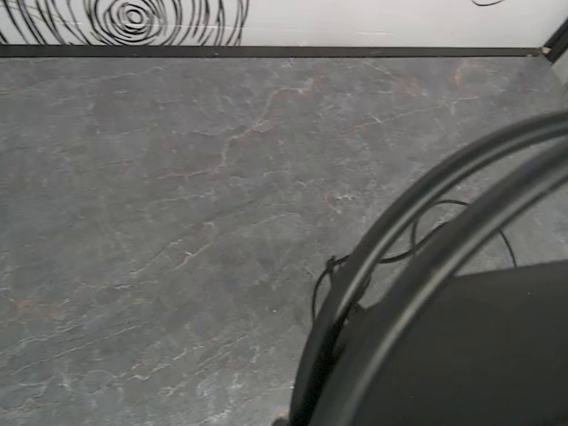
Q1. Along the viewing direction, how far away is pixel <100, 322> (m)? Answer in JSON.
A1. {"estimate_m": 0.402}

Q2. Along the viewing direction, how far away is pixel <389, 49> (m)? Answer in JSON.
A2. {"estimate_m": 0.676}

Q3. Along the viewing direction, how far away is pixel <45, 320> (m)? Answer in JSON.
A3. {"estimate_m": 0.394}

Q4. Along the viewing direction, how far away is pixel <274, 188> (m)? Answer in JSON.
A4. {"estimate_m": 0.504}

